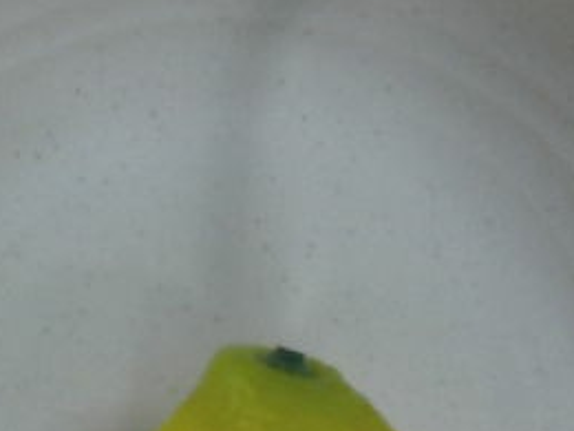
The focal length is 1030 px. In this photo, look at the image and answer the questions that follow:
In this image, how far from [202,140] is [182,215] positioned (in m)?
0.013

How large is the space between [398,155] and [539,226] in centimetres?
2.6

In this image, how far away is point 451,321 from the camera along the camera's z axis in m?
0.180

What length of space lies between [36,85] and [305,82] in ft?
0.144

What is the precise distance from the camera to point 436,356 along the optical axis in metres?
0.180

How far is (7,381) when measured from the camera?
0.551ft

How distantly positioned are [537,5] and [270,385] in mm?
72

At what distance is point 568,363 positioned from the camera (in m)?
0.183

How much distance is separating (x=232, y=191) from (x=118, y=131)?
22 mm

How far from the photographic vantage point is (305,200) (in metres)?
0.175

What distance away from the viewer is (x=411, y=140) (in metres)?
0.176

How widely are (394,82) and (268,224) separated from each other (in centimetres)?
3.1

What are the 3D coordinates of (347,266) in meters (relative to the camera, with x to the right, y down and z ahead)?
(0.010, 0.009, 0.177)

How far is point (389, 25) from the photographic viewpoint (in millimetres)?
169

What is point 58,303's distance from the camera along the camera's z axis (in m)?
0.169

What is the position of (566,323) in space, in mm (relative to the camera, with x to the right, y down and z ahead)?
(47, 18, 182)

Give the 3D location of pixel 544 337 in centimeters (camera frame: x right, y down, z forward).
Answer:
(4.3, 2.1, 18.2)

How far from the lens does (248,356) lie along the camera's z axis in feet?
0.480
